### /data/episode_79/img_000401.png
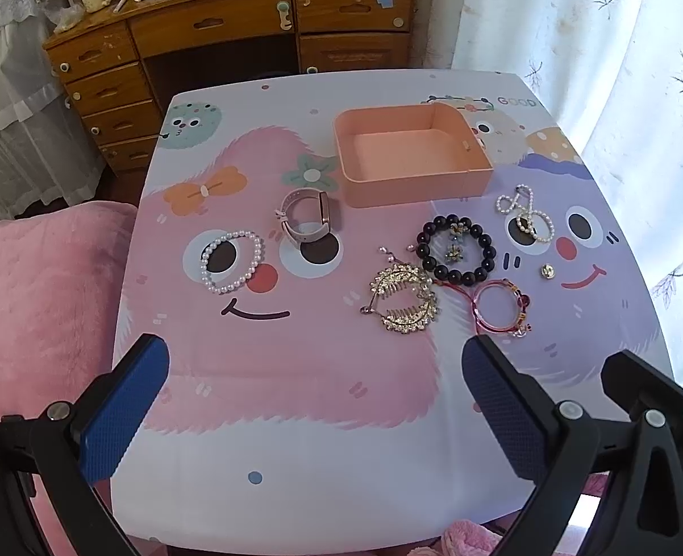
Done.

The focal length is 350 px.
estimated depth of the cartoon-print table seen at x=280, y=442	29.1 centimeters
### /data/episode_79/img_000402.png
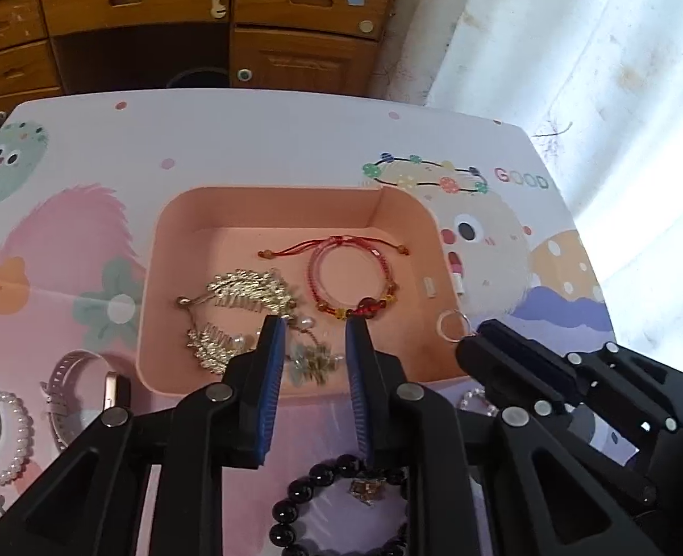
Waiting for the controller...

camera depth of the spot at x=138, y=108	28.0 centimeters
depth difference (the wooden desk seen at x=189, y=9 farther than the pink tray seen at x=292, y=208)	29.2 centimeters
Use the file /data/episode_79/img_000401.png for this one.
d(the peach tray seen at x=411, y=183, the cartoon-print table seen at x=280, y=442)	29.8 centimeters
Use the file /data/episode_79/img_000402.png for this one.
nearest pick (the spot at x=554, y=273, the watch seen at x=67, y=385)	the watch seen at x=67, y=385
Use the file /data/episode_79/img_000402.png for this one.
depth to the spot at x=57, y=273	19.6 centimeters
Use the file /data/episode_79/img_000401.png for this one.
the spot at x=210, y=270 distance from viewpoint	36.5 centimeters
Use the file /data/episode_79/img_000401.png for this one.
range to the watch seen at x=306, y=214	39.8 centimeters
